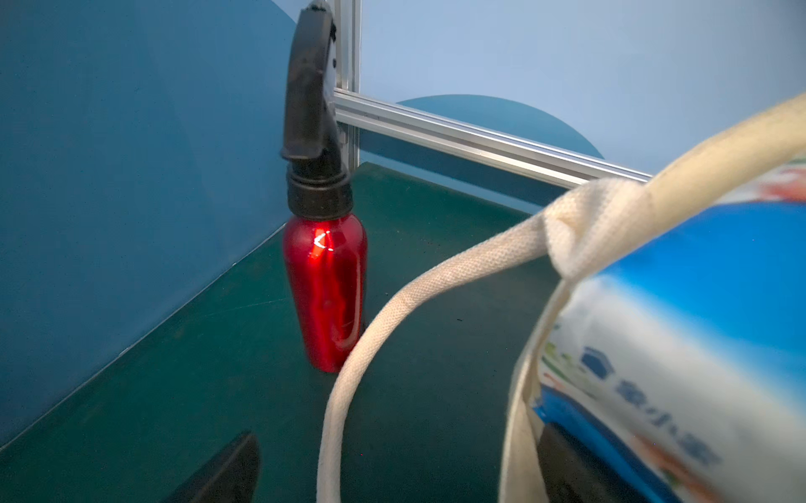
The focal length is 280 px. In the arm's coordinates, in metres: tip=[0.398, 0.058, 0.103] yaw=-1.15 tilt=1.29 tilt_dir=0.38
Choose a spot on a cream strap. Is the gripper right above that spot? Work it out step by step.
Cream strap: at (631, 208)
Where the gripper would land: (376, 490)
Error right in the image ~ 0.043 m
Error up in the image ~ 0.019 m
Image right, in the arm's axes = (cos(yaw), sin(yaw)) = (cos(-1.15), sin(-1.15)) = (0.408, -0.913)
Image up, in the arm's axes = (-sin(yaw), cos(yaw)) = (0.913, 0.408)
Move = error right * image right + error up * image up = 0.043 * (0.408, -0.913) + 0.019 * (0.913, 0.408) = (0.035, -0.032) m
Target = tip + move = (0.398, 0.058) + (0.035, -0.032) = (0.433, 0.026) m
Distance to move = sqrt(0.035**2 + (-0.032)**2) = 0.047 m
Lined up (within 0.02 m)? 0.047 >= 0.02, so no
